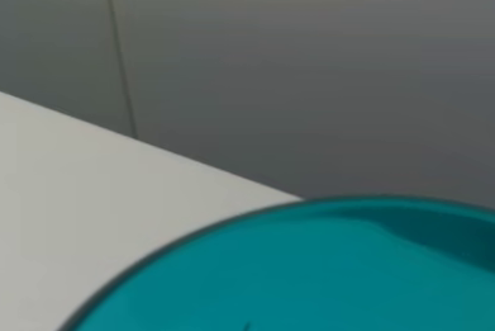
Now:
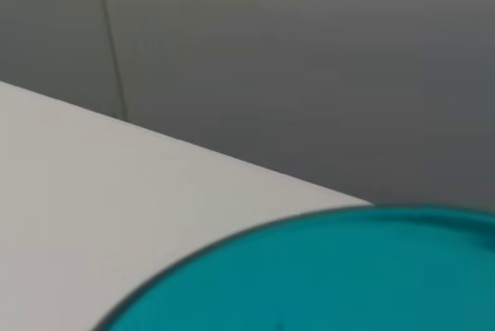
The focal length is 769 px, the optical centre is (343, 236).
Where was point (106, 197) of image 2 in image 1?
[122, 214]
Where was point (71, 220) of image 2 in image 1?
[89, 236]
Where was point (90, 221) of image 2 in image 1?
[107, 238]
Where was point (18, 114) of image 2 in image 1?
[34, 130]
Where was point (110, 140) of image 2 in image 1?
[123, 157]
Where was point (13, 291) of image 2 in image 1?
[37, 305]
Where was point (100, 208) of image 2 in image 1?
[116, 225]
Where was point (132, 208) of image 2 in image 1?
[146, 225]
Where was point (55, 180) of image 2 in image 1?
[72, 197]
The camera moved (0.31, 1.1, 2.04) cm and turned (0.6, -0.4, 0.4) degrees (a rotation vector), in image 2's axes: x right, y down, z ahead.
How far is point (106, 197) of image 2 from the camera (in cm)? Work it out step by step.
In image 1: (122, 214)
Lens distortion: small
Without the rotation = (122, 214) rotated by (-0.6, 0.4, -0.4) degrees = (128, 224)
Parallax in y = 224 - 197 = 27 px
Pixels from centre = 224 - 236 = -12 px
Depth = (focal length * move down - pixels from centre * move ahead) / parallax = (769 * 1.1 - (-12) * 2.04) / 27 = (845.9 - (-24.48)) / 27 = 870.38 / 27 = 32.2 cm
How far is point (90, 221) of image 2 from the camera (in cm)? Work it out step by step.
In image 1: (107, 238)
Lens distortion: small
Without the rotation = (107, 238) rotated by (-0.6, 0.4, -0.4) degrees = (113, 248)
Parallax in y = 248 - 221 = 27 px
Pixels from centre = 248 - 236 = 12 px
Depth = (focal length * move down - pixels from centre * move ahead) / parallax = (769 * 1.1 - 12 * 2.04) / 27 = (845.9 - 24.48) / 27 = 821.42 / 27 = 30.4 cm
